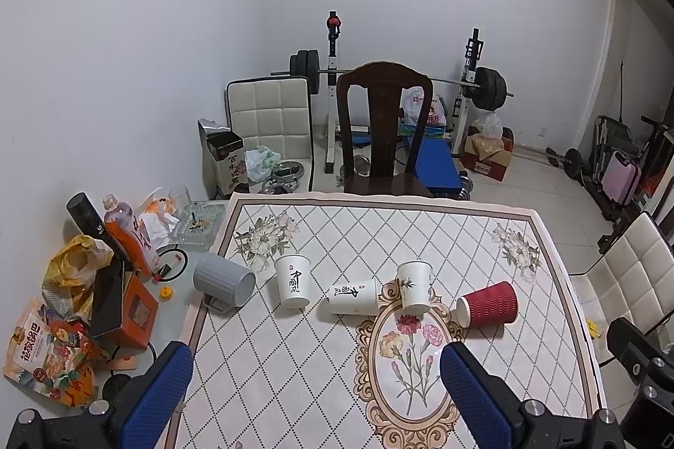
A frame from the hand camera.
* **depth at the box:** 52 cm
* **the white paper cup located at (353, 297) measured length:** 9 cm
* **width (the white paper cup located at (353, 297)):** 6 cm
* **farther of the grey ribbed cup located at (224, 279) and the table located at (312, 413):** the grey ribbed cup
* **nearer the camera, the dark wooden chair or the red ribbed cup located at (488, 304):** the red ribbed cup
